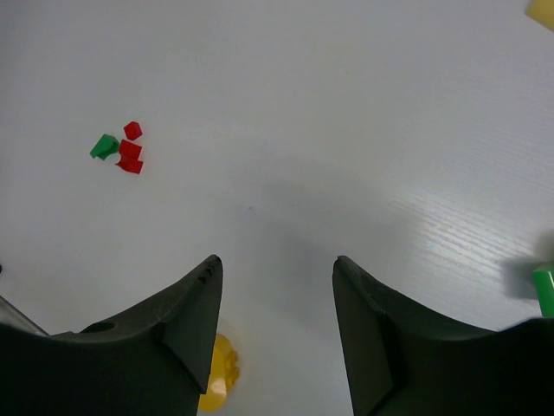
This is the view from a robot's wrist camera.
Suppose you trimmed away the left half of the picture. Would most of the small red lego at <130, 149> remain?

no

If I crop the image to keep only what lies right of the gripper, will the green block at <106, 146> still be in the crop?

no

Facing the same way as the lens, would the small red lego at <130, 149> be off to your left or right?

left

